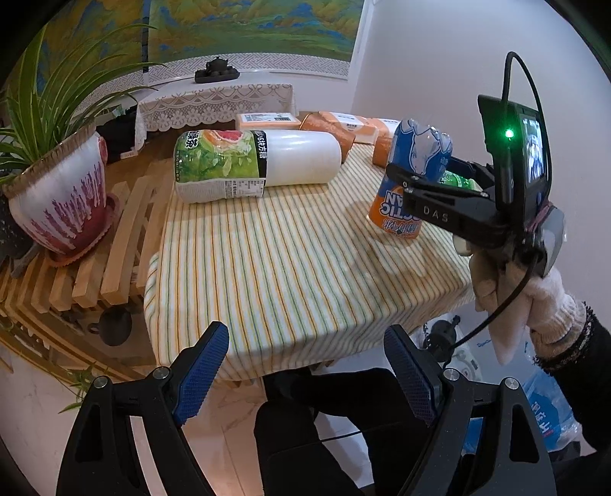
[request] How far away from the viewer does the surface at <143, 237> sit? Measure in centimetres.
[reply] 26.2
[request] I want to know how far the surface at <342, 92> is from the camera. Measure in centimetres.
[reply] 152.0
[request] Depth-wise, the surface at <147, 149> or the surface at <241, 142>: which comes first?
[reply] surface at <241, 142>
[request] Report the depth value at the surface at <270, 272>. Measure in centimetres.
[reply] 20.6
